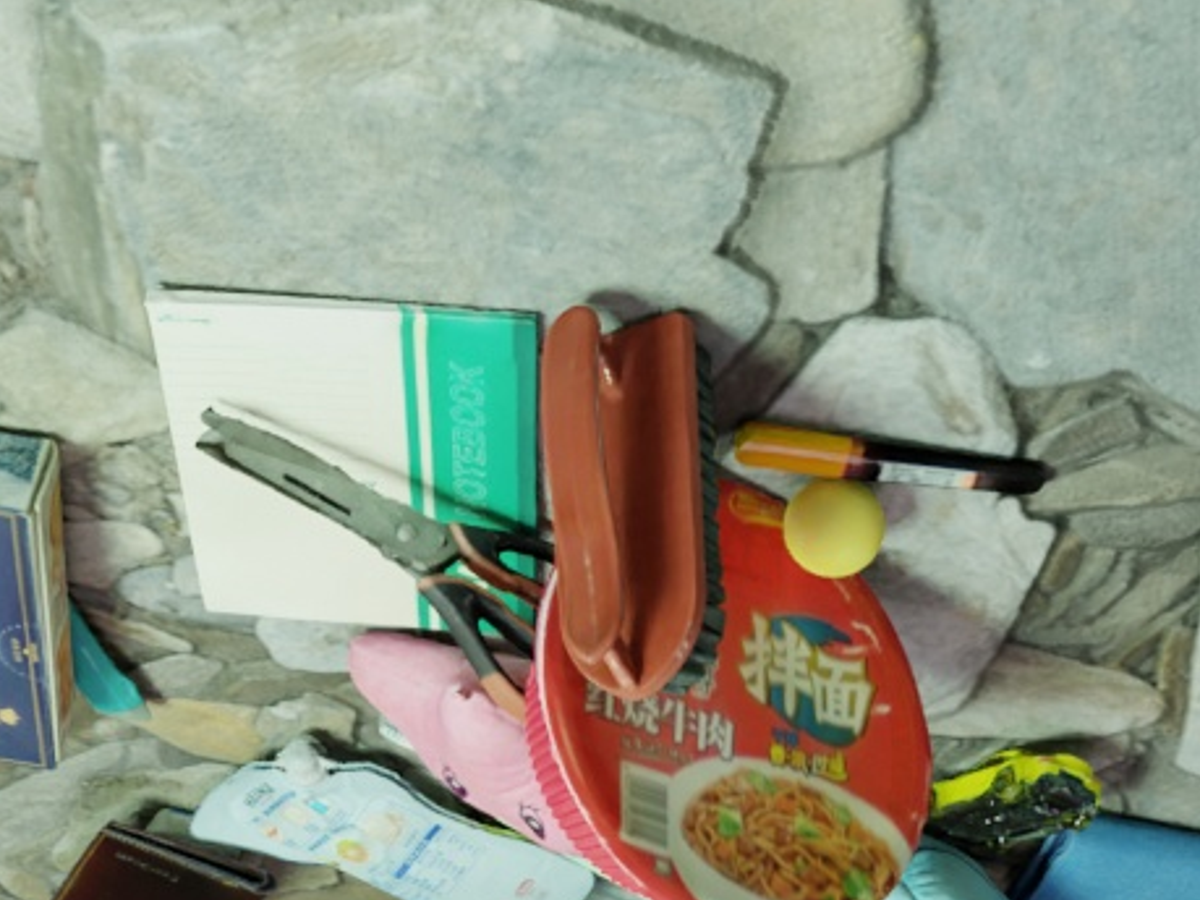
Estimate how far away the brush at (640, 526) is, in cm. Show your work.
Edges: (593, 307), (628, 700)
Real span across the line of sight ≈ 14.4 cm
Apparent span = √((628 - 593)² + (700 - 307)²) = 395 px
Focal length ≈ 2400 px
Depth = focal length · real span / apparent span = 2400 · 14.4 / 395 = 87.5 cm
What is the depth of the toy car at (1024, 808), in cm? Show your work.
Edges: (927, 830), (1096, 776)
Real span across the line of sight ≈ 8.4 cm
Apparent span = √((1096 - 927)² + (830 - 776)²) = 177 px
Depth = focal length · real span / apparent span = 2400 · 8.4 / 177 = 113.9 cm
